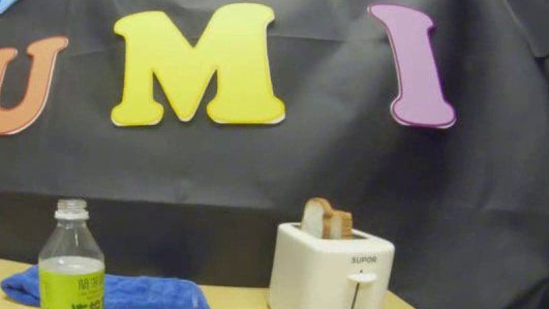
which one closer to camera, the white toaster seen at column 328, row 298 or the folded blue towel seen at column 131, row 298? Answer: The white toaster.
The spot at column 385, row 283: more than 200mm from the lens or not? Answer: Yes.
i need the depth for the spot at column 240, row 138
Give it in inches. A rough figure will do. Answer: Roughly 25in.
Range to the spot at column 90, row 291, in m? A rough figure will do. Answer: Roughly 0.22m.
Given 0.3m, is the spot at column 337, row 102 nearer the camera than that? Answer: No.
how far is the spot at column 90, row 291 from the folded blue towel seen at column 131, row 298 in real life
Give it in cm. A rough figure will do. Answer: Roughly 25cm.
